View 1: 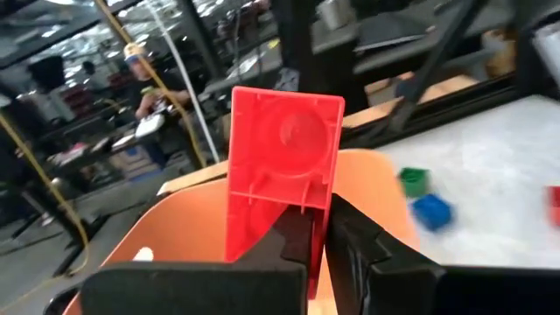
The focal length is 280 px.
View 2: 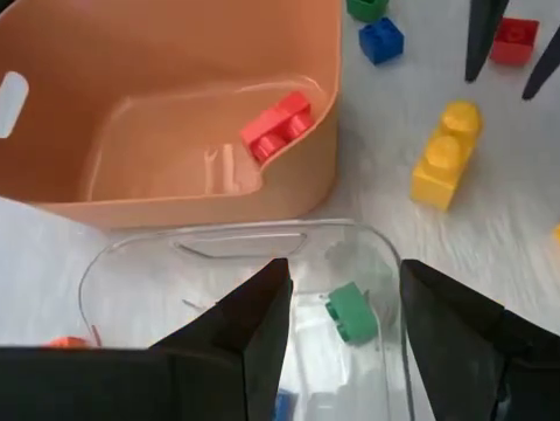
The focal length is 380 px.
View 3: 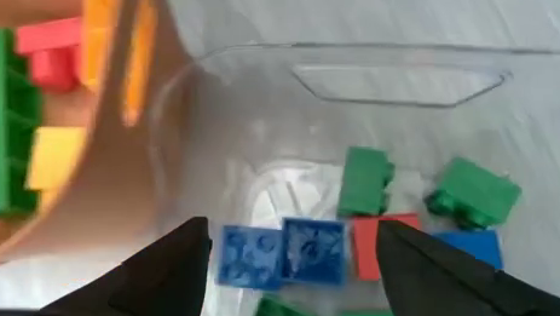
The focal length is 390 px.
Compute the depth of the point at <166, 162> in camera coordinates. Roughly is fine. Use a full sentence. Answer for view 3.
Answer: Seen from the camera, the point at <166, 162> lies at a depth of 230 mm.
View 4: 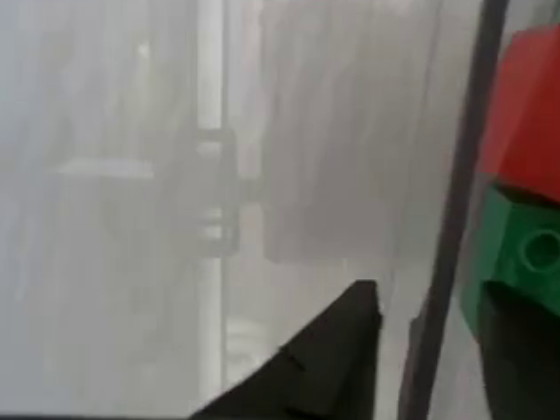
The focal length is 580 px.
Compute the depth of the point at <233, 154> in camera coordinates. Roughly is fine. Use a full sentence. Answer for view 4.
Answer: The depth of the point at <233, 154> is 141 mm.
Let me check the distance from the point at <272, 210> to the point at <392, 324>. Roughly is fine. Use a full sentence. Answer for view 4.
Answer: The distance of the point at <272, 210> from the point at <392, 324> is about 43 mm.
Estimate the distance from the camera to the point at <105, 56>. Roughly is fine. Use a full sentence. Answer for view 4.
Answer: The distance between the lens and the point at <105, 56> is 139 mm.
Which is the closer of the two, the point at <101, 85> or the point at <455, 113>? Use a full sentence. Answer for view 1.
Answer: When the point at <101, 85> and the point at <455, 113> are compared by distance to the camera, the closer is the point at <455, 113>.
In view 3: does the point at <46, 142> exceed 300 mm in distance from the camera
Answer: no
